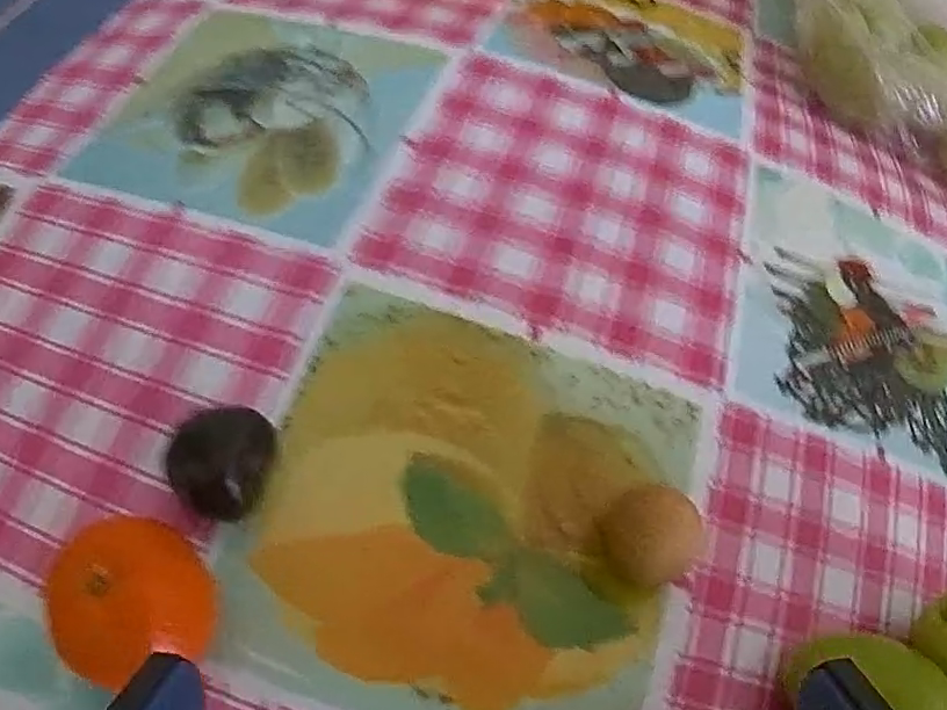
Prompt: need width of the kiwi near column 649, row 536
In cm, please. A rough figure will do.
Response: 3

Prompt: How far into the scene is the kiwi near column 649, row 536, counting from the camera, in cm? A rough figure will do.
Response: 17

